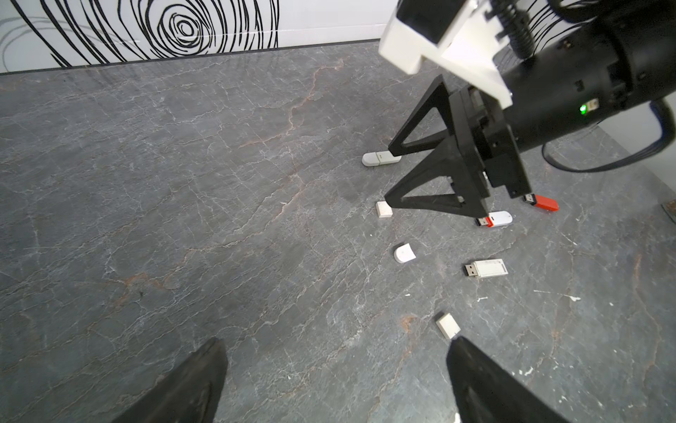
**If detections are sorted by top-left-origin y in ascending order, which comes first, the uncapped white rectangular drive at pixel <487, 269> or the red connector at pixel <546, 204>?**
the red connector

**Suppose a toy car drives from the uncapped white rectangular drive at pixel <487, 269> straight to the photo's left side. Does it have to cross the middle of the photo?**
yes

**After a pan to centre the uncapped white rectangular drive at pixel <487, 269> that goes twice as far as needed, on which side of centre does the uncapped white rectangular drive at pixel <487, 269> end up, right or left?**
left

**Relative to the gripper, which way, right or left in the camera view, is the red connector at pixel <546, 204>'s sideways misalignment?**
right

